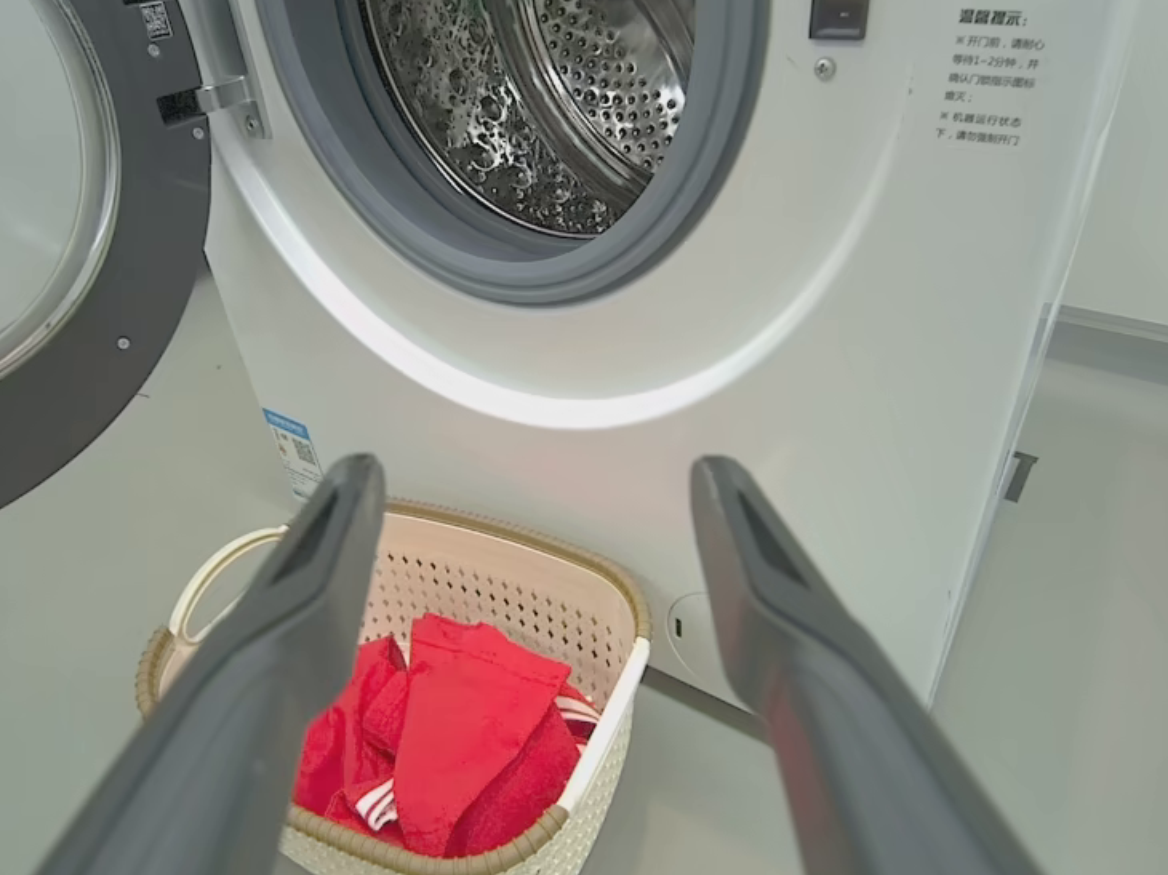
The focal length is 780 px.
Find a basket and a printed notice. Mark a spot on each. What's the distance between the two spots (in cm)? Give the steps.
Basket: at (466, 570), depth ≈ 55.1 cm
Printed notice: at (992, 69), depth ≈ 26.2 cm
Offset in the image plane ≈ 28.3 cm
Depth offset = 55.1 − 26.2 = 28.9 cm
Straight-line distance = √(offset in the image plane² + depth offset²) = √(28.3² + 28.9²) = 40.4 cm
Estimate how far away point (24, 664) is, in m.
0.684
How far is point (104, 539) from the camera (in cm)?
82.5
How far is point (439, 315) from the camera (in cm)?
50.7
